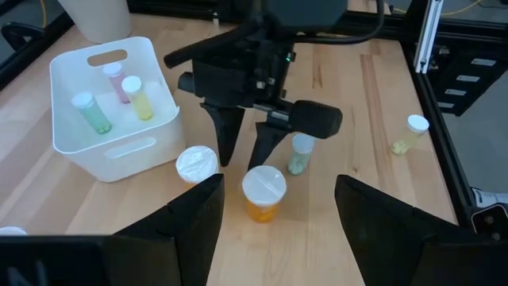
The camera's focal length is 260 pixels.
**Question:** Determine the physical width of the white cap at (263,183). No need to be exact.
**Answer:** Something like 45 millimetres.

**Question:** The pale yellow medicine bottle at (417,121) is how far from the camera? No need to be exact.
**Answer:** Looks like 336 millimetres.

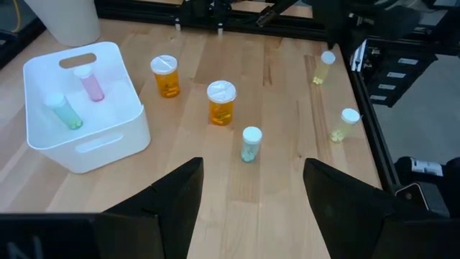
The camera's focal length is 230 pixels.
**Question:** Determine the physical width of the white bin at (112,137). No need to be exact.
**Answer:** Something like 171 millimetres.

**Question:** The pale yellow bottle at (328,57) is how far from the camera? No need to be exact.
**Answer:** Looks like 440 millimetres.

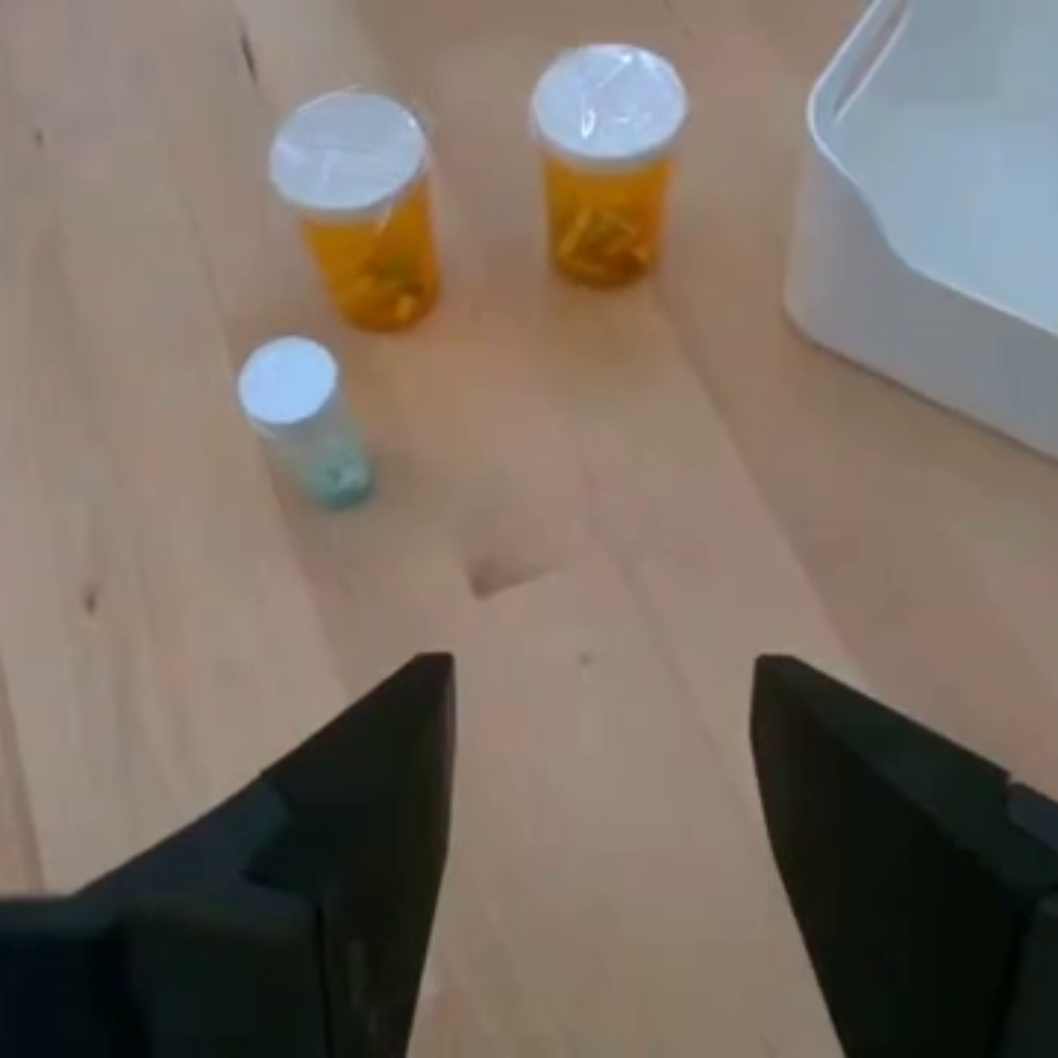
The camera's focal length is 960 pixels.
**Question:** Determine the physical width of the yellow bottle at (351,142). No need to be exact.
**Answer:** Something like 40 millimetres.

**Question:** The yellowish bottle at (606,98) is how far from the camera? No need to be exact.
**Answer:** Looks like 279 millimetres.

